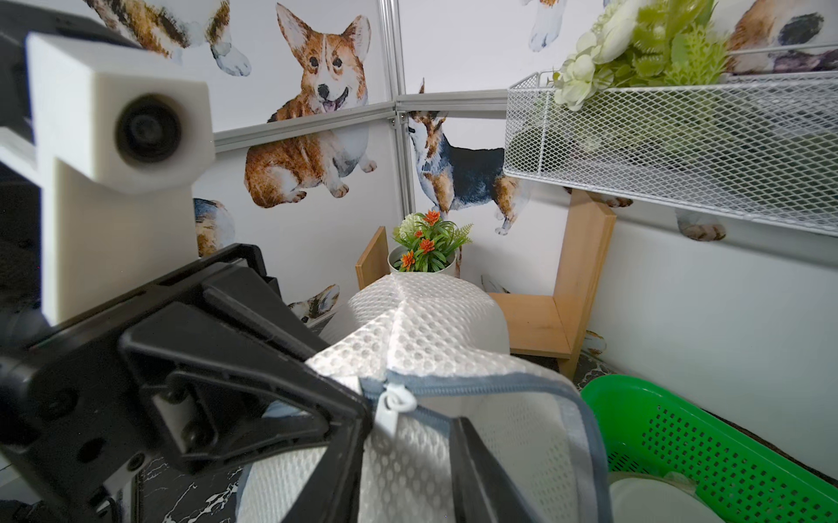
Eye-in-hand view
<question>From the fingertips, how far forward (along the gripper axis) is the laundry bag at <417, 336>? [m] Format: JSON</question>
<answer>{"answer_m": 0.018}</answer>
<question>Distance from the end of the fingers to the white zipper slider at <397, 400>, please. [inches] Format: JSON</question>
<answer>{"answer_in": 0.5}</answer>
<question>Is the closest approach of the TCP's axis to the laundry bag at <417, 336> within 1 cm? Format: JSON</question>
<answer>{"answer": false}</answer>
